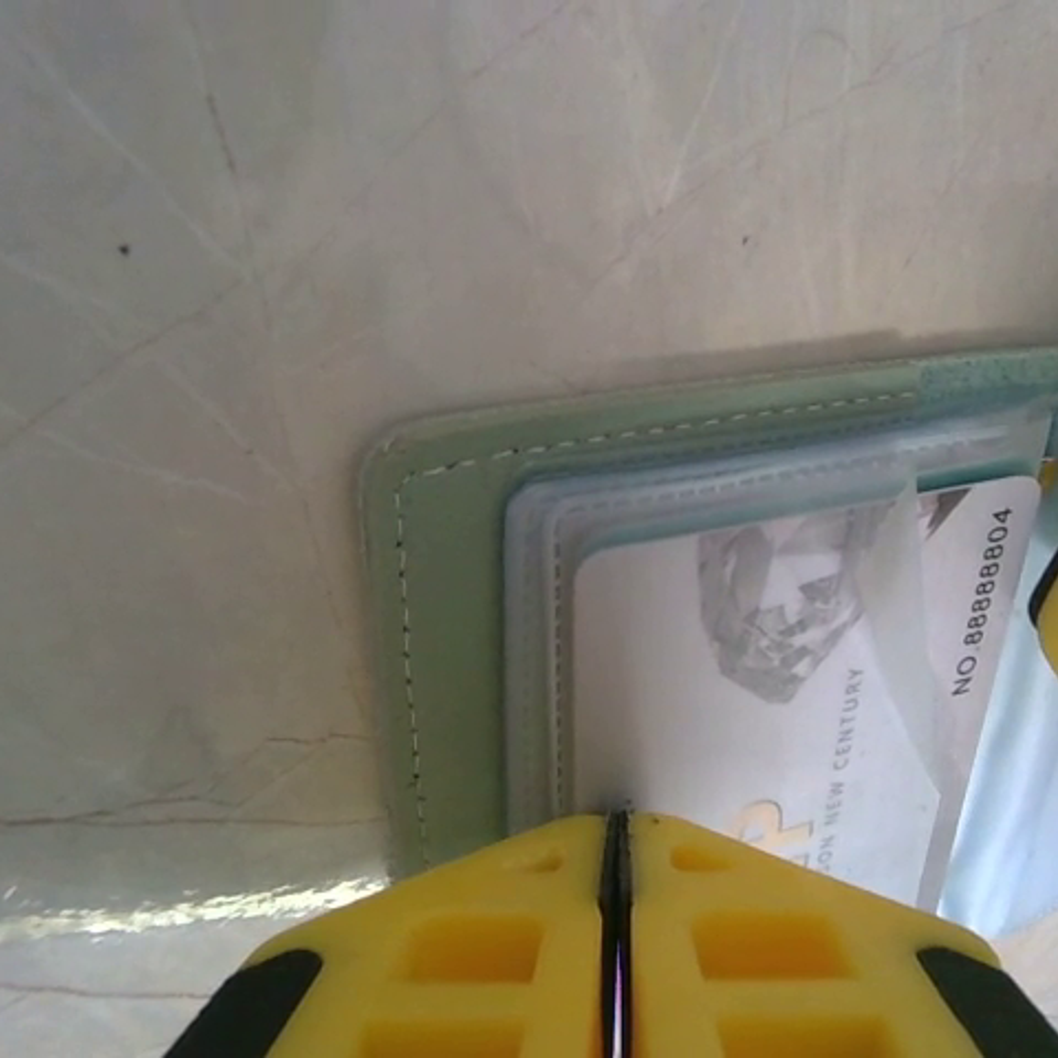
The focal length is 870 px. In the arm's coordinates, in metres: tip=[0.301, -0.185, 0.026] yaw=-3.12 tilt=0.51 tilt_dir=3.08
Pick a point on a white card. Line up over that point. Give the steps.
White card: at (799, 640)
Spot straight below the gripper: (572, 797)
Gap right in the image ≈ 0.023 m
Gap up in the image ≈ 0.020 m
Image right, in the arm's axes = (cos(yaw), sin(yaw)) = (cos(-3.12), sin(-3.12)) = (-1.000, -0.022)
Image up, in the arm's axes = (-sin(yaw), cos(yaw)) = (0.022, -1.000)
Move = gap right * image right + gap up * image up = 0.023 * (-1.000, -0.022) + 0.020 * (0.022, -1.000) = (-0.023, -0.021) m
New position = tip + move = (0.301, -0.185) + (-0.023, -0.021) = (0.278, -0.206) m
Distance to move = sqrt((-0.023)^2 + (-0.021)^2) = 0.031 m
Lined up to begin with (within 0.02 m)? 0.031 >= 0.02, so no
